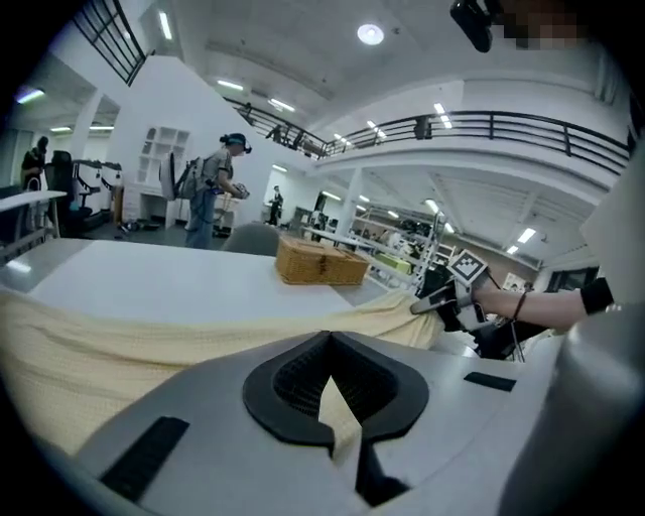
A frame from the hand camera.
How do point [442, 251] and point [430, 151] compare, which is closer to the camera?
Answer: Point [430, 151].
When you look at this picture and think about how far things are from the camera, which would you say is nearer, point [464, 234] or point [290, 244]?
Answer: Point [290, 244].
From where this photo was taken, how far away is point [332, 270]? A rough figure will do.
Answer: 0.5 m.
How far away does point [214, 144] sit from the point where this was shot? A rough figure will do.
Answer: 2.3 m.
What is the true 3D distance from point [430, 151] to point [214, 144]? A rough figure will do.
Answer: 4.1 m.
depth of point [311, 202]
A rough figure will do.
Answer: 6.5 m.
